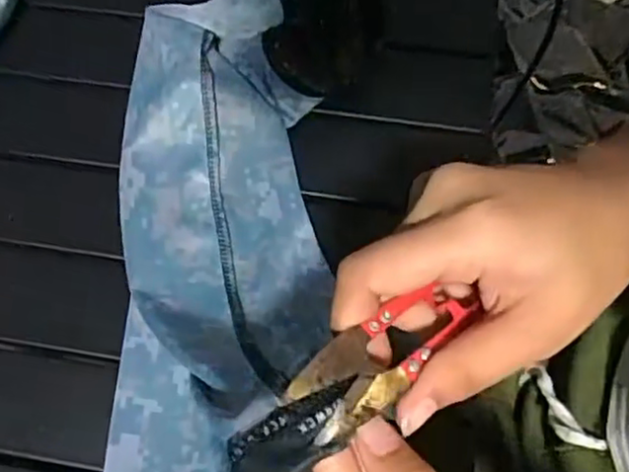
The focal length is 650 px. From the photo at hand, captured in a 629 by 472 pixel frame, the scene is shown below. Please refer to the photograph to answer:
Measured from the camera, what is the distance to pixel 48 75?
41.5 centimetres

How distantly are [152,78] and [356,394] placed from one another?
9.75 inches

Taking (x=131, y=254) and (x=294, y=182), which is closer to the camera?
(x=131, y=254)

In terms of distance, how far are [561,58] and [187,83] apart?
67.9 cm

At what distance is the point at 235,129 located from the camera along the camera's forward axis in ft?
1.231

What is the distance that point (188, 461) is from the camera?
307mm

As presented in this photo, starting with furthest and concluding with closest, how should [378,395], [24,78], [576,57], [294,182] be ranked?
1. [576,57]
2. [24,78]
3. [294,182]
4. [378,395]

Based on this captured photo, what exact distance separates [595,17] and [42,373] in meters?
0.952

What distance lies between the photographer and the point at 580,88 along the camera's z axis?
88.1 centimetres

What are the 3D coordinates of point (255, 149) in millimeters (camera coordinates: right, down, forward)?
(-35, -49, 378)

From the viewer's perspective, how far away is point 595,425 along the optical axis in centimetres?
37.6

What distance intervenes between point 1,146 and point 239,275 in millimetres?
182

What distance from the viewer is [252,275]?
338 millimetres

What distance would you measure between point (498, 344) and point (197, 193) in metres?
0.193

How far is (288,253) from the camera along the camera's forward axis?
0.345 metres

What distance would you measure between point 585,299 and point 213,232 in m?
0.187

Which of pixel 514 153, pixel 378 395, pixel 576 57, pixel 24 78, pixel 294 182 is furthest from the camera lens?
pixel 576 57

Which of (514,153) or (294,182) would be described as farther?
(514,153)

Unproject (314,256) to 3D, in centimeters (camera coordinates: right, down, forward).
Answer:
(-0.1, 1.2, 36.0)

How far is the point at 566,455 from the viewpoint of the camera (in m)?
0.386

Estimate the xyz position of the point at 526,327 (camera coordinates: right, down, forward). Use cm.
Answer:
(6.7, 3.0, 21.9)

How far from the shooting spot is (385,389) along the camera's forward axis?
0.695 feet

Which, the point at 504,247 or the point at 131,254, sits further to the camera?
the point at 131,254
